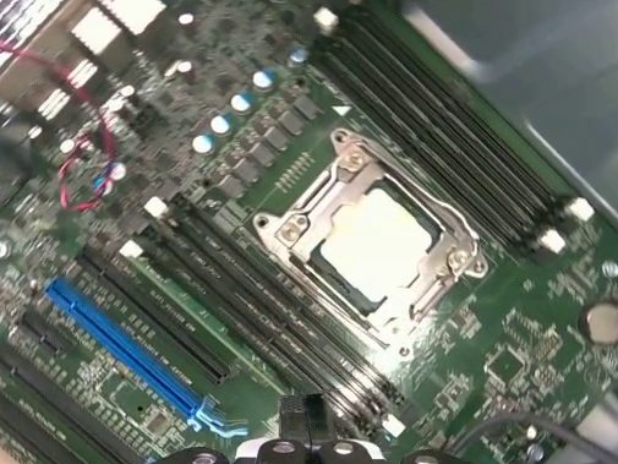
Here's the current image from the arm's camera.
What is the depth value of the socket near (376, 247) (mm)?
That's 232 mm.
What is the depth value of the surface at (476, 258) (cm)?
Estimated at 24.4 cm.
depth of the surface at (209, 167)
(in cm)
Maybe 23.2 cm.
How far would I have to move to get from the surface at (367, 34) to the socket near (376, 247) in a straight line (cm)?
Approximately 10.3 cm.
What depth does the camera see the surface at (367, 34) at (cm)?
I'd estimate 24.0 cm.
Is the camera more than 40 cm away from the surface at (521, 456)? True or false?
False
